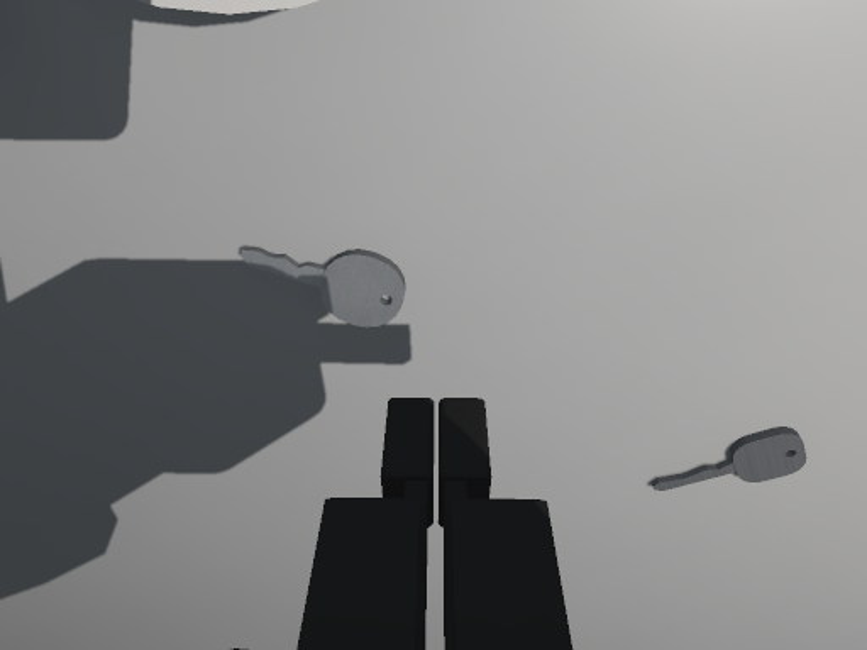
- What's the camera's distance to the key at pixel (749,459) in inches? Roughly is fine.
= 9
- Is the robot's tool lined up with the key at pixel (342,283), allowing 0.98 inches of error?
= no
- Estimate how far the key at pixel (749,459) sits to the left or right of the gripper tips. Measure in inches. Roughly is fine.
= right: 5
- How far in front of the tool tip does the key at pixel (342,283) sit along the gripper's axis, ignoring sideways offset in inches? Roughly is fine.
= 3
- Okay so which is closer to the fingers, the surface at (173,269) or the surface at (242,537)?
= surface at (173,269)
